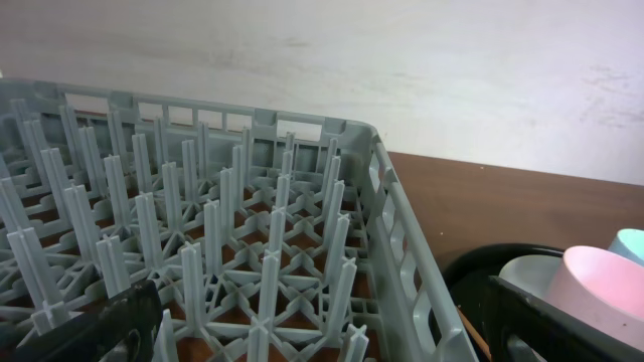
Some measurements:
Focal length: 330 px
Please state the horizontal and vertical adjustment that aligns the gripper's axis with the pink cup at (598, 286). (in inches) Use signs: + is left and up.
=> (-9.0, -4.9)
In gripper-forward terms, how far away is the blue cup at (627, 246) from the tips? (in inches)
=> 6.5
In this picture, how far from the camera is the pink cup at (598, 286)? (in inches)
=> 10.5
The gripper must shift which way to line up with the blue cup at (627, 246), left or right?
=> right
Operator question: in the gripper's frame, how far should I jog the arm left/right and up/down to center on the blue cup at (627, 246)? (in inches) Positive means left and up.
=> (-10.8, -4.2)
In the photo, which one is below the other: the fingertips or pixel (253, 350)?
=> pixel (253, 350)
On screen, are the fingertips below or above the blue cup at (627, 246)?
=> below
